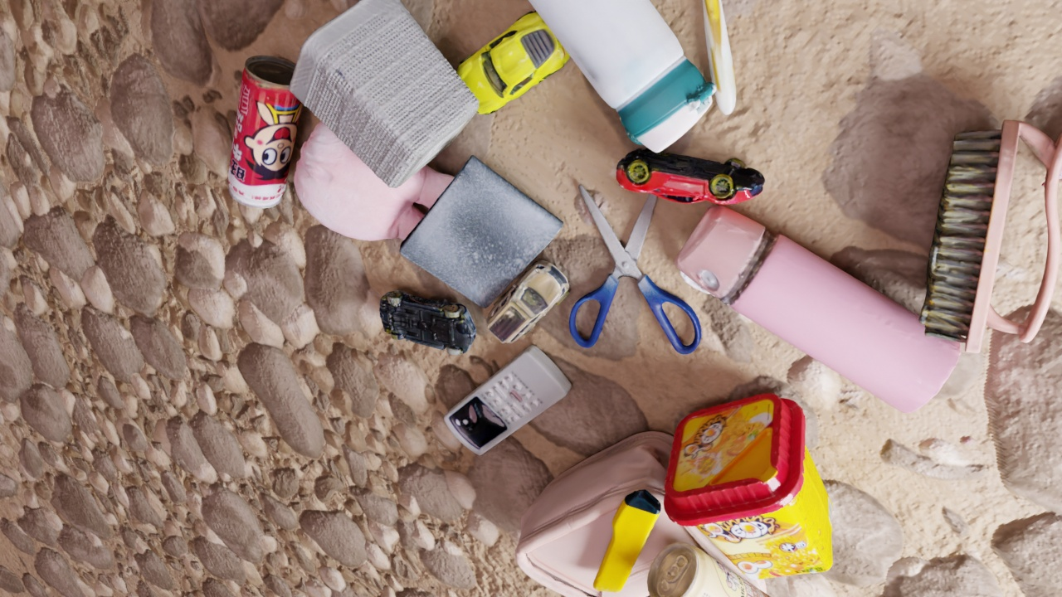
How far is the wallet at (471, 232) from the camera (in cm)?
65.7
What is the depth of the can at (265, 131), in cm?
70.2
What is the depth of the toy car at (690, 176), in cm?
55.9
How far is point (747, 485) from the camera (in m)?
0.572
